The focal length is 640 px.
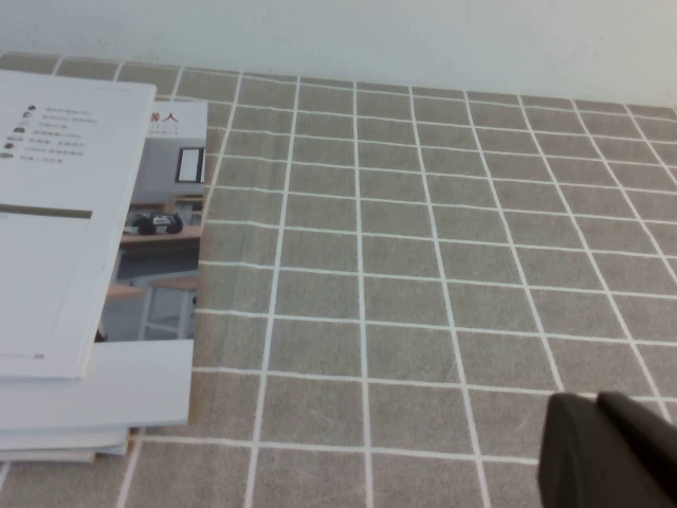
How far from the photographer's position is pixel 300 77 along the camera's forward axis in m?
0.557

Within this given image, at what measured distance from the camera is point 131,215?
1.220 ft

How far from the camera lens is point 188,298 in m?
0.327

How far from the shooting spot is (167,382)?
0.285 meters

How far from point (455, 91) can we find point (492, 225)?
0.641ft

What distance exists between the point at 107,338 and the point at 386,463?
0.140 m

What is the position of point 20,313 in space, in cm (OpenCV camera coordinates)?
(-14.7, 2.1, 30.1)

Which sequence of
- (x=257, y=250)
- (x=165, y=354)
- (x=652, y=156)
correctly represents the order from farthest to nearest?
1. (x=652, y=156)
2. (x=257, y=250)
3. (x=165, y=354)

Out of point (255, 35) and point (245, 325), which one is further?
point (255, 35)

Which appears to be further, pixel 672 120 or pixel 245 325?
pixel 672 120

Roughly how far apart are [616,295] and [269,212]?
0.709ft

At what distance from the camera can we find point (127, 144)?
425 mm

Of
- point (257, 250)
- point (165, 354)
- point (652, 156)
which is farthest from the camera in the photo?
point (652, 156)

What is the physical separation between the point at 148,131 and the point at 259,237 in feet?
0.411

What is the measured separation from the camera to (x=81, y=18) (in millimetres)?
520

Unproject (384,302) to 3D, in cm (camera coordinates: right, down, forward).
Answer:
(2.7, 1.9, 35.6)

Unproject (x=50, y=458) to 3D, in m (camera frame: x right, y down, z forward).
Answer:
(-0.115, 0.076, 0.259)

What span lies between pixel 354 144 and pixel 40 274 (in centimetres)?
24.8

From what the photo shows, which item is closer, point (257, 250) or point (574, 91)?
point (257, 250)

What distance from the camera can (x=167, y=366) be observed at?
0.292 m

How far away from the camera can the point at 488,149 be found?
19.66 inches

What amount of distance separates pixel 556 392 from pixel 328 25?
354mm

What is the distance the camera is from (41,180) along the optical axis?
0.380 metres
